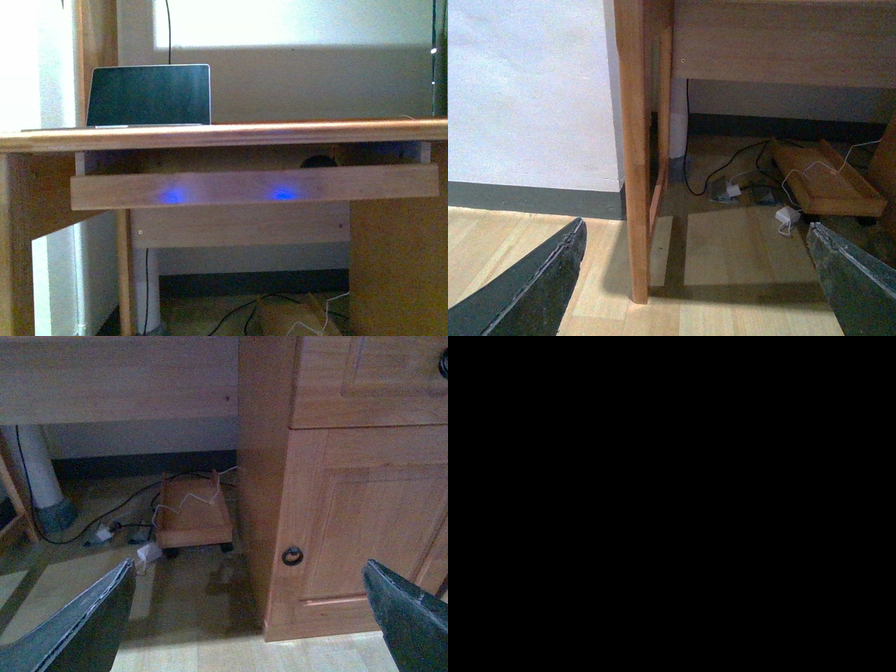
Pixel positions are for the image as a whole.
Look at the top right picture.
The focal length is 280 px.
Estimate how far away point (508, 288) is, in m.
0.066
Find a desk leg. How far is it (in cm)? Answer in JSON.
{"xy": [631, 154], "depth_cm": 43.8}
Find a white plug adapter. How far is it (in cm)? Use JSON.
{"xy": [787, 215], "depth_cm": 92.4}
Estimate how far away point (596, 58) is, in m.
0.643
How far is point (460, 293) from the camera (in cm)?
68.3
